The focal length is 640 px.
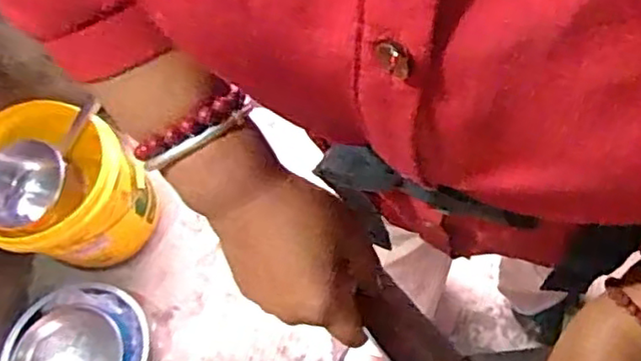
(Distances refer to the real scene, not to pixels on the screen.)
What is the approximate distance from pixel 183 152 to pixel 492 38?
0.760 feet

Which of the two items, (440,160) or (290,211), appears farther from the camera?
(290,211)

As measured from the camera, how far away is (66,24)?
13.61 inches

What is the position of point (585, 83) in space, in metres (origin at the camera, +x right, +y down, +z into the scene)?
(0.073, -0.027, 0.164)

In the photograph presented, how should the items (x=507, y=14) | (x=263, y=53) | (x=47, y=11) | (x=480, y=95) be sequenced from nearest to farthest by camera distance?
1. (x=507, y=14)
2. (x=480, y=95)
3. (x=263, y=53)
4. (x=47, y=11)

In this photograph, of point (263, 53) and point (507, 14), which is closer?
point (507, 14)

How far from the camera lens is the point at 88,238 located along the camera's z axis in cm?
123.9

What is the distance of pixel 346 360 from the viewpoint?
1.202m

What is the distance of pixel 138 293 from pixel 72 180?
25.4 cm

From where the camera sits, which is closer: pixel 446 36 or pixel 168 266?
pixel 446 36

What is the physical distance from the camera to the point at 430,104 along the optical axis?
0.641ft

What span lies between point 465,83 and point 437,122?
0.076ft

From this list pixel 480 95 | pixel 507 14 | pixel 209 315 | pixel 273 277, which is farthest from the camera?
pixel 209 315

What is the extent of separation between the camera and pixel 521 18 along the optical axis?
16.1cm

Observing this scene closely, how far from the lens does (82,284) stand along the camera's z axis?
4.414 feet

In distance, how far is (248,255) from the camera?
397 mm

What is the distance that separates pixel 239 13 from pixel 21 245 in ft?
3.718

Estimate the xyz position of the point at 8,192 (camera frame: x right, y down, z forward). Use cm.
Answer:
(-55.5, 2.1, 132.8)

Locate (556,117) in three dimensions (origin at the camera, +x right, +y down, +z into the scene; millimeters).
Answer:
(71, -19, 180)

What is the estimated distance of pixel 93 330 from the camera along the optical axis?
1330 mm

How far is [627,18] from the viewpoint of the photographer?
146 mm

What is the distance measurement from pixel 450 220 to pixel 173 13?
19.9cm

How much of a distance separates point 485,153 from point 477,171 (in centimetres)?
1.7
